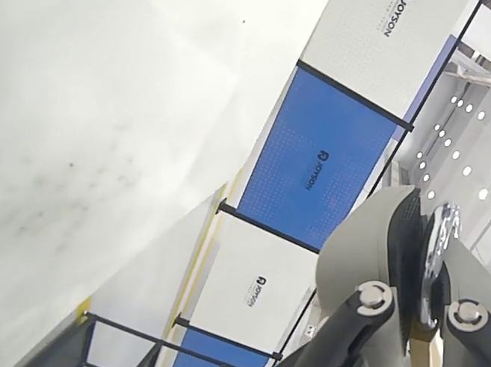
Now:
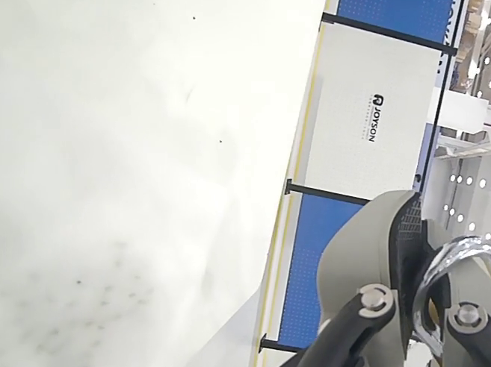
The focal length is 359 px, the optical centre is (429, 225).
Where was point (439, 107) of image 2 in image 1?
[469, 23]
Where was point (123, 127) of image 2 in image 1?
out of view
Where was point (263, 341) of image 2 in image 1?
[222, 204]
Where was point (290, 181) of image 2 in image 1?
hidden
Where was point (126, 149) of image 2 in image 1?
[147, 24]
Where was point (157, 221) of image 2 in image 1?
[161, 104]
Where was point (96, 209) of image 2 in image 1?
[102, 90]
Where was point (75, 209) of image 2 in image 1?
[81, 89]
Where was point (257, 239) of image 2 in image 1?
[251, 126]
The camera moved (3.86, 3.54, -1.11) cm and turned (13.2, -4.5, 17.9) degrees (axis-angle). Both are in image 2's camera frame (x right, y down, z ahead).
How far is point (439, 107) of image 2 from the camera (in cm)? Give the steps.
Match in image 1: (469, 23)
Lens distortion: small
Without the rotation = (469, 23) rotated by (-13.2, 4.5, -17.9) degrees = (446, 113)
Disparity in x = 446 - 439 = 7 px, too small to triangulate
Estimated depth ≈ 306.8 cm
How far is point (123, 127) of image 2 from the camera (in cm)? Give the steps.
Match in image 1: out of view, so can't triangulate
Estimated depth ≈ 21.6 cm
